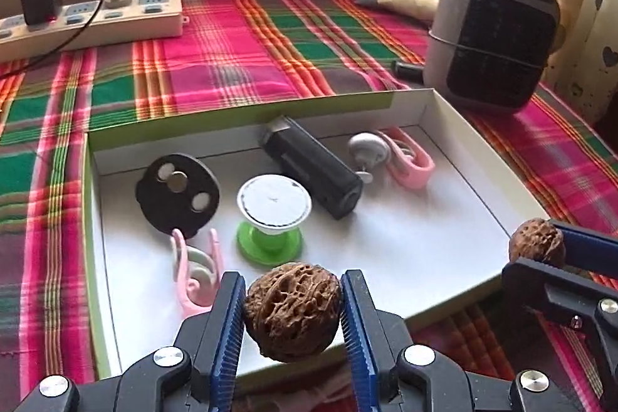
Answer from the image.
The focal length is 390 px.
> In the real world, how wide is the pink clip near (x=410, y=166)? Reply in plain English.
roughly 38 mm
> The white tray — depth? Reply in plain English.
I'd estimate 209 mm.
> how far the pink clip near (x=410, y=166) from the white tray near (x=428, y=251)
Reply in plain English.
Around 54 mm, point to point.
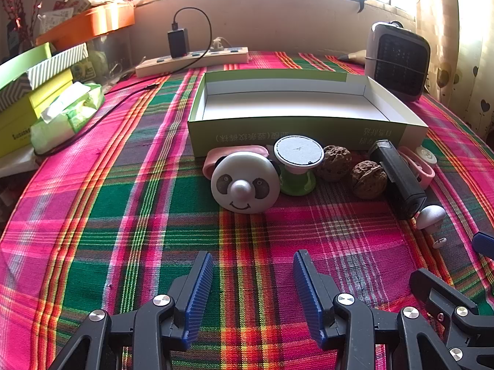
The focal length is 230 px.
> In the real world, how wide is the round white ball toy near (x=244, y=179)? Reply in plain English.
roughly 43 mm
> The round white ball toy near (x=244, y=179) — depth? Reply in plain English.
I'd estimate 139 mm.
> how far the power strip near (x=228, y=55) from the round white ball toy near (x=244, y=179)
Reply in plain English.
Around 385 mm, point to point.
